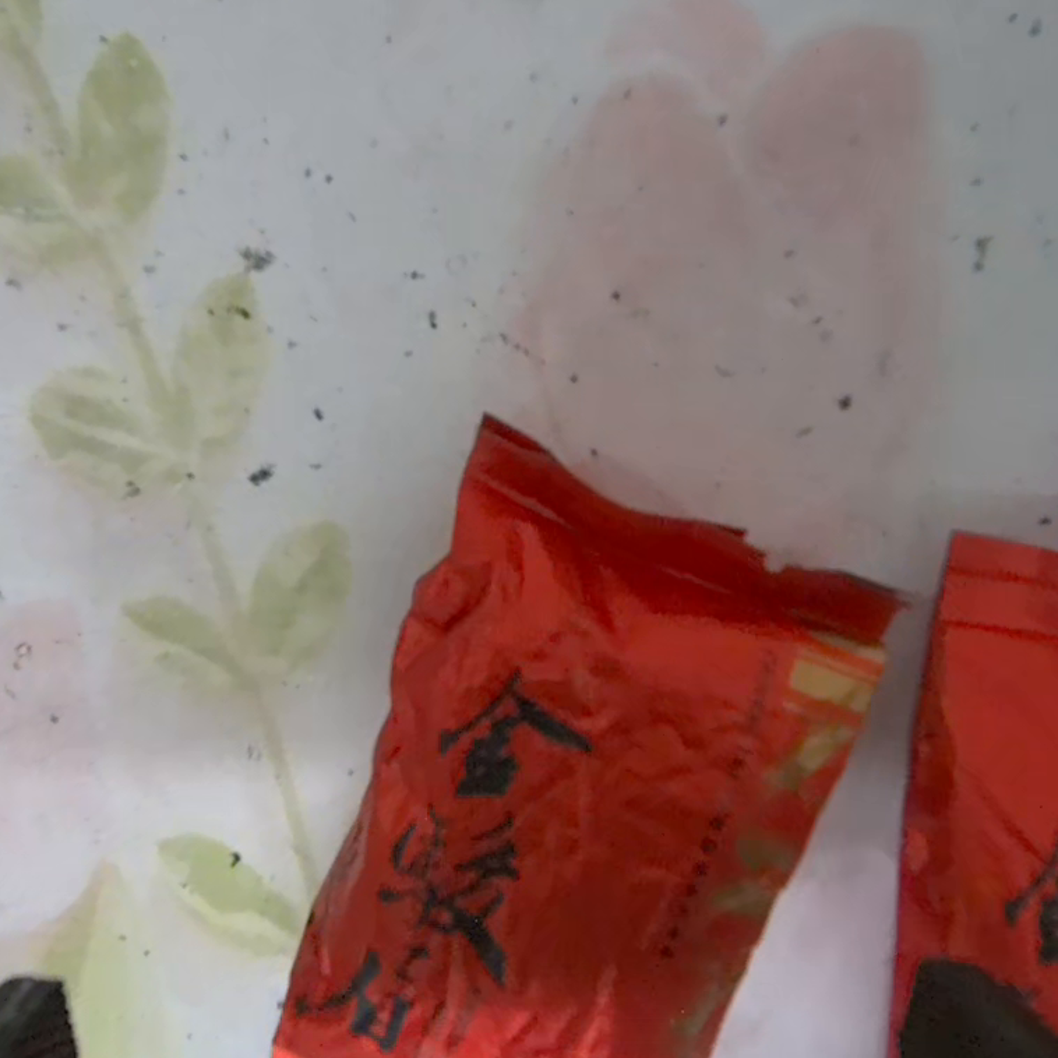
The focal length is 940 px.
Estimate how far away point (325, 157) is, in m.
0.127
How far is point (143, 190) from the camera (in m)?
0.132
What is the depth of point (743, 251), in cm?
12.0
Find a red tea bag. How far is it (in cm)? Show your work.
Location: (560, 826)
Endpoints: (373, 767), (760, 933)
Apparent span = √((760 − 373)² + (933 − 767)²) = 421 px
Physical span ≈ 5.0 cm
Distance from the camera = focal length × physical span ÷ apparent span = 940 × 5.0 ÷ 421 = 11.2 cm
